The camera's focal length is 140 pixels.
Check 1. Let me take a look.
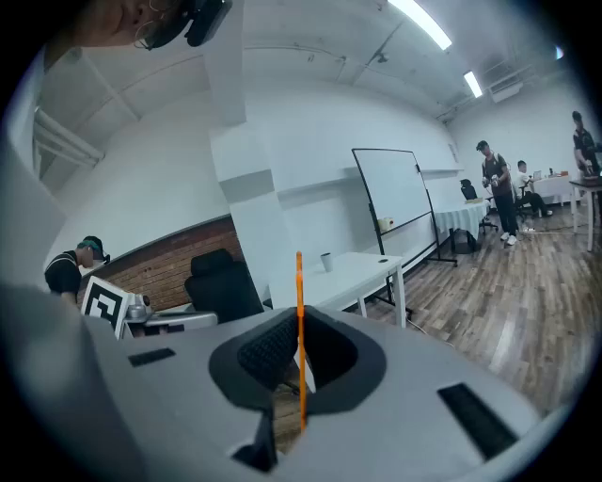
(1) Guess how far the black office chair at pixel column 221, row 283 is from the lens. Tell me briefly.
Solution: Approximately 1.04 m.
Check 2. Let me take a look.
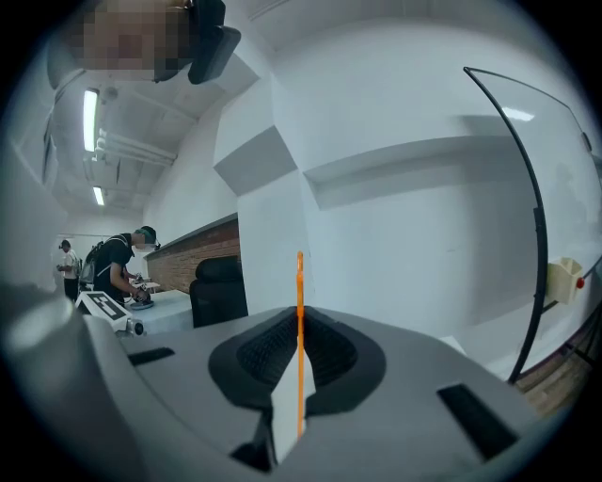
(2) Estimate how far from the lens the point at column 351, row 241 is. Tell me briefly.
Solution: I'd estimate 0.64 m.
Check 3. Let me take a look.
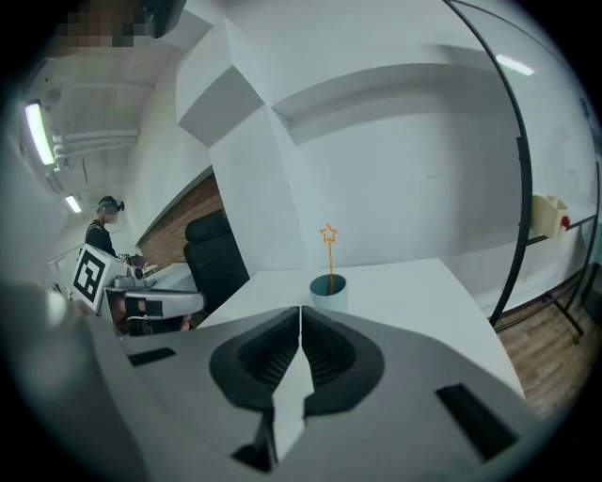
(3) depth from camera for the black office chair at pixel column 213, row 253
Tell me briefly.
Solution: Roughly 0.87 m.
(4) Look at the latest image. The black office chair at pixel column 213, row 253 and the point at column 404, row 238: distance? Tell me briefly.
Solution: I get 1.11 m.
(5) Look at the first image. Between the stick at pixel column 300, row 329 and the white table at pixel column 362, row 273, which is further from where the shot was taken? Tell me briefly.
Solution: Farther: the white table
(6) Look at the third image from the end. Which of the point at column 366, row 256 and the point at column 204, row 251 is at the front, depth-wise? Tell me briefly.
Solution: It's the point at column 366, row 256.
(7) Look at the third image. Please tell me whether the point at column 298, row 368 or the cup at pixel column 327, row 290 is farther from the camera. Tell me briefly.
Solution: That's the cup at pixel column 327, row 290.
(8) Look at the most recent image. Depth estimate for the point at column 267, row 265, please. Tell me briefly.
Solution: About 0.70 m.
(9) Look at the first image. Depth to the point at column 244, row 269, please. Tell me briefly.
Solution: Maybe 1.15 m.
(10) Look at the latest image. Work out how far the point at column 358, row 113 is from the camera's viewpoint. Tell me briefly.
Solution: It's about 0.46 m away.
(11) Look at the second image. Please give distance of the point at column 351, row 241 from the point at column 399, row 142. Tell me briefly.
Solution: roughly 0.46 m
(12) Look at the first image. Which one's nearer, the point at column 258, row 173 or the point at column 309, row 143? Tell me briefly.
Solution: I'd say the point at column 258, row 173.
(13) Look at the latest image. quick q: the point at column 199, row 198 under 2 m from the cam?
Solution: yes
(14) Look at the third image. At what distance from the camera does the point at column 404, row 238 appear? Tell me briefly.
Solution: Maybe 0.57 m.
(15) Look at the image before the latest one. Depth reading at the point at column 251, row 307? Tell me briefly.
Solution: I'd estimate 0.68 m.
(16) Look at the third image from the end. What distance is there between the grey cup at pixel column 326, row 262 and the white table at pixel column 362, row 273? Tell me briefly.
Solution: They're about 0.26 m apart.
